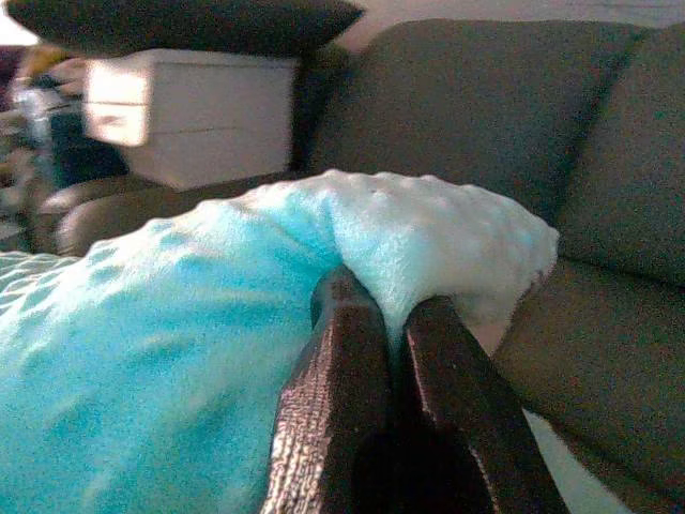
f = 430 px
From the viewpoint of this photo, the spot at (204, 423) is 79 millimetres away.
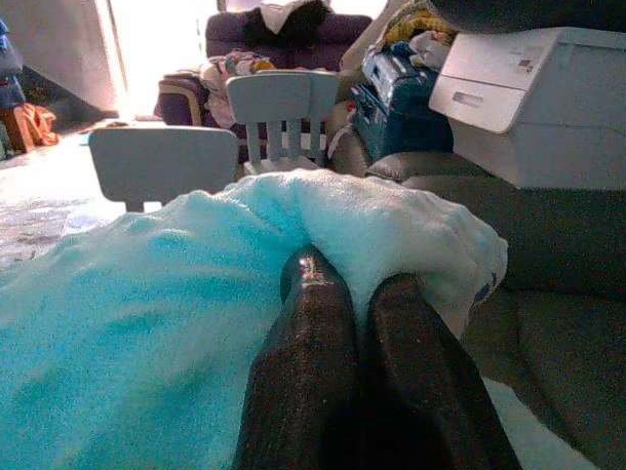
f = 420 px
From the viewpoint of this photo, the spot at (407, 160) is 956 millimetres away.
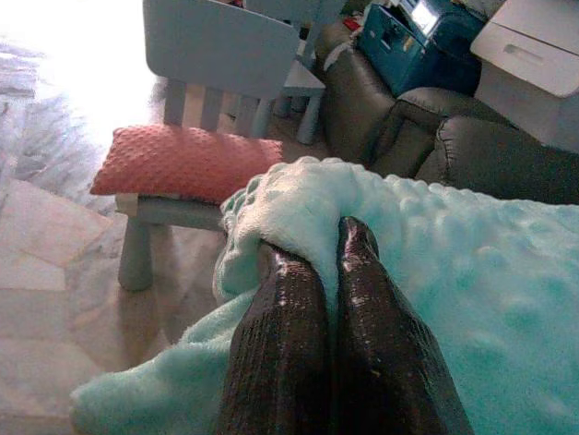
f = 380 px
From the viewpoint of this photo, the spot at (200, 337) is 97 millimetres away.
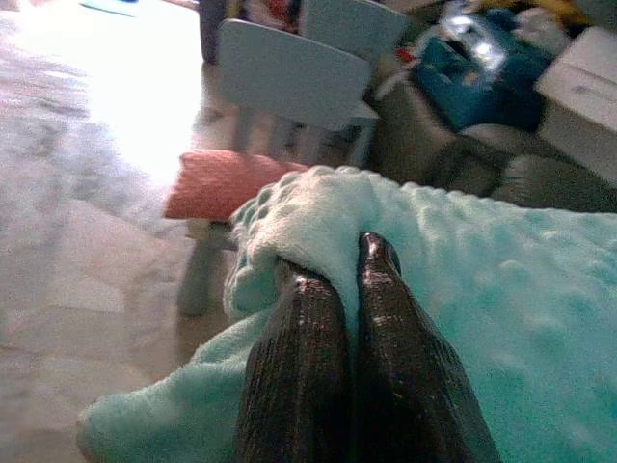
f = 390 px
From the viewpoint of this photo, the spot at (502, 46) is 1064 millimetres away.
